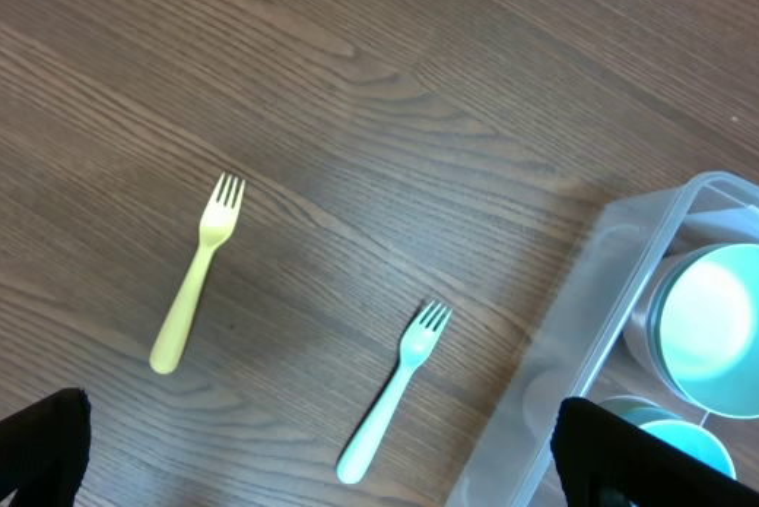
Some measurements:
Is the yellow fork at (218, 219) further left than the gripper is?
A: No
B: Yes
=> B
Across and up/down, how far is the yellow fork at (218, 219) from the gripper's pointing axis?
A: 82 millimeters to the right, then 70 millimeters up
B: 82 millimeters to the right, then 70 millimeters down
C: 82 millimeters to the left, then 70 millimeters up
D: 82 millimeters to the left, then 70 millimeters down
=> D
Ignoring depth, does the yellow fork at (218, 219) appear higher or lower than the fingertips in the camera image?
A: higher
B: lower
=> A
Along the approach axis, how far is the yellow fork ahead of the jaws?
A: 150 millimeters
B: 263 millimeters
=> B
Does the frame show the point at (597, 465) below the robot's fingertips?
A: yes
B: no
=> A
